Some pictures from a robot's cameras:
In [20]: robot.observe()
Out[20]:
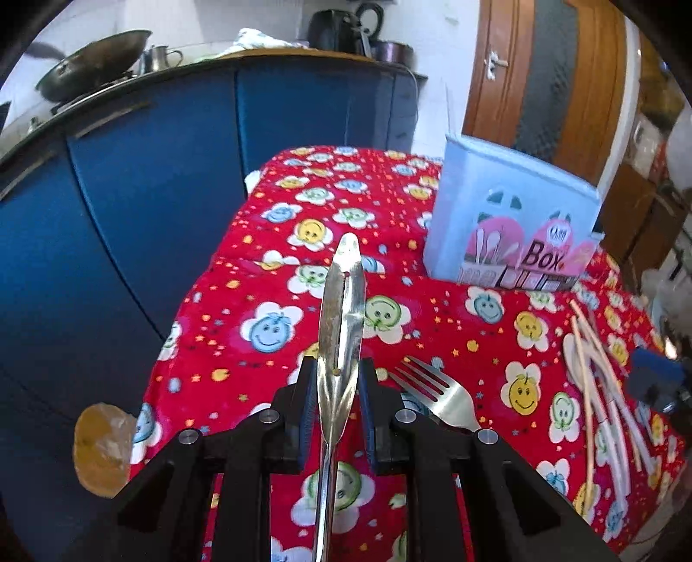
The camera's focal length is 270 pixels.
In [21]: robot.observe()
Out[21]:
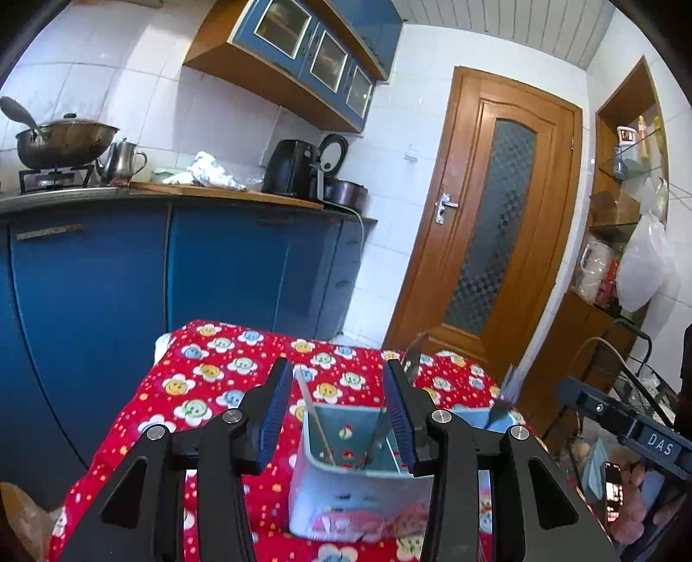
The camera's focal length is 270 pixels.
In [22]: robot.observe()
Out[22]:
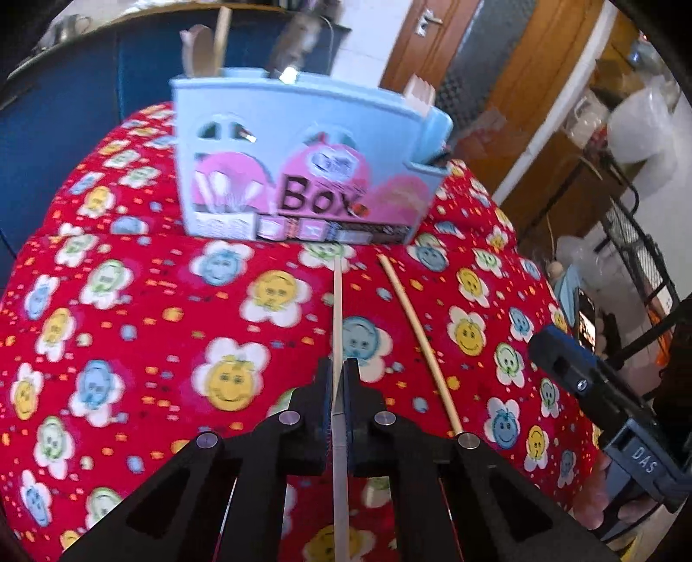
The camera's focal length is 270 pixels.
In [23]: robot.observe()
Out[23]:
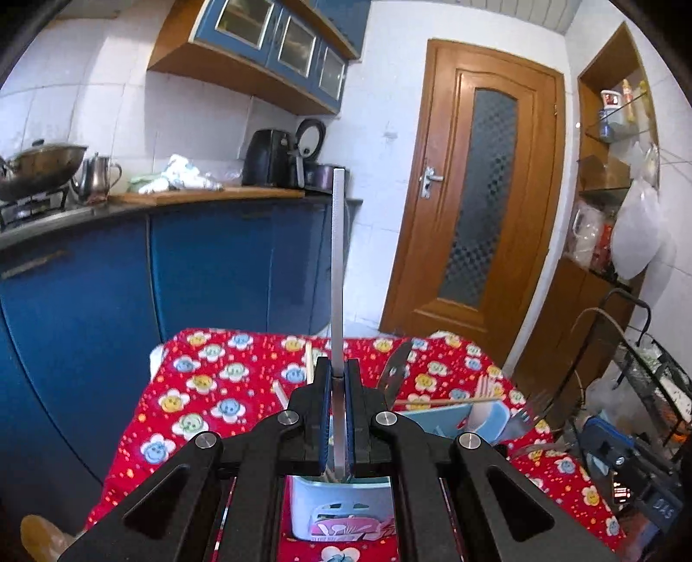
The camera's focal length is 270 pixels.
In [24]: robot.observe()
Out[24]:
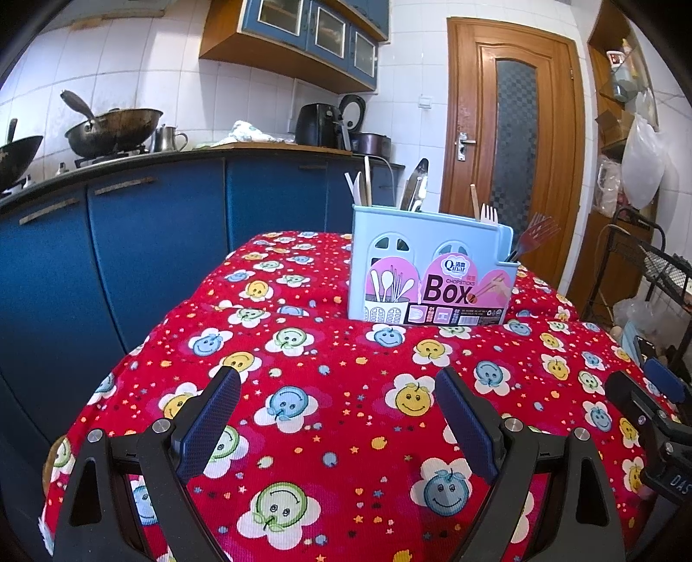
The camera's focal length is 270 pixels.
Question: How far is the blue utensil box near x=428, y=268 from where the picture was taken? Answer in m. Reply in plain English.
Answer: The blue utensil box near x=428, y=268 lies at roughly 0.240 m from the camera.

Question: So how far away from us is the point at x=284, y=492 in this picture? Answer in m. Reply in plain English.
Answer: The camera is separated from the point at x=284, y=492 by 0.109 m.

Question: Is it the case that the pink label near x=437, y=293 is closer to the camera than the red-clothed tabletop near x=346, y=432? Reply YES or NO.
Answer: NO

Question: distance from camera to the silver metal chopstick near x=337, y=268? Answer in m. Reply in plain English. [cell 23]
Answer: The camera sees the silver metal chopstick near x=337, y=268 at a depth of 0.116 m.

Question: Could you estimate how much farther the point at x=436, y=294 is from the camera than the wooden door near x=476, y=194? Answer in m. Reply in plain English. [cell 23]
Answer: From the camera, the point at x=436, y=294 is more distant than the wooden door near x=476, y=194 by 0.262 m.

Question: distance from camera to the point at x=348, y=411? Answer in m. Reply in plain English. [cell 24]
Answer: The distance between the lens and the point at x=348, y=411 is 0.163 m.

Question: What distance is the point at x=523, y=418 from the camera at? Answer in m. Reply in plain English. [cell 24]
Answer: The z-distance from the camera to the point at x=523, y=418 is 0.145 m.

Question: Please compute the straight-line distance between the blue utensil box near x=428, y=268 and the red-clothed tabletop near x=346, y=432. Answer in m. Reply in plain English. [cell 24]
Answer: The estimated distance from the red-clothed tabletop near x=346, y=432 to the blue utensil box near x=428, y=268 is 0.163 m.

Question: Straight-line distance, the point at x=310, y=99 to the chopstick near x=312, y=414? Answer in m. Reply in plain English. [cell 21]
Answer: The direct distance between the point at x=310, y=99 and the chopstick near x=312, y=414 works out to 1.324 m.

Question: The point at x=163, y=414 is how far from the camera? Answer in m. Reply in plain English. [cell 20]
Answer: From where the picture was taken, the point at x=163, y=414 is about 0.117 m away.

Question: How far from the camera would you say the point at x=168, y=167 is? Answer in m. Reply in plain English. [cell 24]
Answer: The depth at the point at x=168, y=167 is 0.471 m.

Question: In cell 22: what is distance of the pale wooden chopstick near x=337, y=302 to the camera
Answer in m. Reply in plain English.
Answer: The pale wooden chopstick near x=337, y=302 appears at a camera distance of 0.150 m.

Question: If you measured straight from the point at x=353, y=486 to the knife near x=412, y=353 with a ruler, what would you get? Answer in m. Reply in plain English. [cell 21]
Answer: The direct distance between the point at x=353, y=486 and the knife near x=412, y=353 works out to 0.100 m.

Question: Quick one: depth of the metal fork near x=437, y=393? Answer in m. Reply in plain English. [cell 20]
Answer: The metal fork near x=437, y=393 sits 0.133 m from the camera.

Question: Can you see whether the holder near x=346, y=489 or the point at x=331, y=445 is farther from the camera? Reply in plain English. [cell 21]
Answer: In terms of distance to the camera, between the holder near x=346, y=489 and the point at x=331, y=445 the larger belongs to the point at x=331, y=445.

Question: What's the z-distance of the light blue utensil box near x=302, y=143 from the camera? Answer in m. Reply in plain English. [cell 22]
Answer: The distance between the lens and the light blue utensil box near x=302, y=143 is 0.130 m.

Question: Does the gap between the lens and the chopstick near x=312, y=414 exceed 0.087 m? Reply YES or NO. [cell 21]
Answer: YES

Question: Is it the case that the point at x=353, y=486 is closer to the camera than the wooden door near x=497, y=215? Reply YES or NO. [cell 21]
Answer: YES

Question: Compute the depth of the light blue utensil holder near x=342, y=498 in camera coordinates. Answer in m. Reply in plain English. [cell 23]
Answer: The estimated depth of the light blue utensil holder near x=342, y=498 from the camera is 0.128 m.

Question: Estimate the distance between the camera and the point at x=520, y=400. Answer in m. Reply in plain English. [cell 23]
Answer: From the lens, the point at x=520, y=400 is about 0.350 m away.

